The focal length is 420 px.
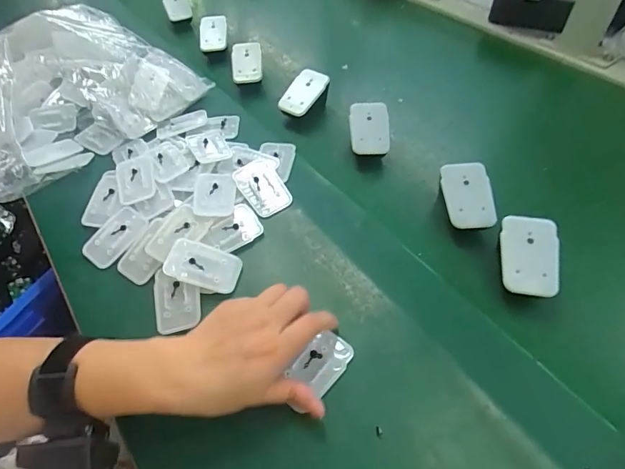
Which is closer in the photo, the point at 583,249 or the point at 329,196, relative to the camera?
the point at 329,196

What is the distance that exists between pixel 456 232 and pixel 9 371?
1.271ft

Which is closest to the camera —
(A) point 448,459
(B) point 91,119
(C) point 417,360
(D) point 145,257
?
(A) point 448,459

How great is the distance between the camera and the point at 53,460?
0.274 meters

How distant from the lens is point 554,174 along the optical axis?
656mm

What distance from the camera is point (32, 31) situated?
54.3 cm

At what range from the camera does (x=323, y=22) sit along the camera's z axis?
0.801m

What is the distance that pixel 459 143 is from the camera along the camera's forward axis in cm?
71.7

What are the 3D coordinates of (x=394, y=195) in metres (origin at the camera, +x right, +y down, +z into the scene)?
(0.086, -0.041, 0.455)

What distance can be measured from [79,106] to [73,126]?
1.63 inches

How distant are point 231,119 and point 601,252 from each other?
55.7cm

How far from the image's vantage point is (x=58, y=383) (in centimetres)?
27.7

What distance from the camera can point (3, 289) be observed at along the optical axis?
556mm

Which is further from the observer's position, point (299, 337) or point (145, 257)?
point (145, 257)

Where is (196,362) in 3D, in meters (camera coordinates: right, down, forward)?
(-0.083, 0.091, 0.289)

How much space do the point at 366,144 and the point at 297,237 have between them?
0.460ft

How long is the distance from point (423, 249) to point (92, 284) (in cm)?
32.7

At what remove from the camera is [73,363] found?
0.928 ft

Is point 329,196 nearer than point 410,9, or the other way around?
point 329,196

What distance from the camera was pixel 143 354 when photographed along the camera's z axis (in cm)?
28.9

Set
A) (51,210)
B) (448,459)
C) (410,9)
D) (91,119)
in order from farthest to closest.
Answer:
(410,9) → (91,119) → (51,210) → (448,459)

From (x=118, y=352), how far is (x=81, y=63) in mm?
391

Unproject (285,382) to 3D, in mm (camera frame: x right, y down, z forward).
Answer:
(-21, 112, 316)
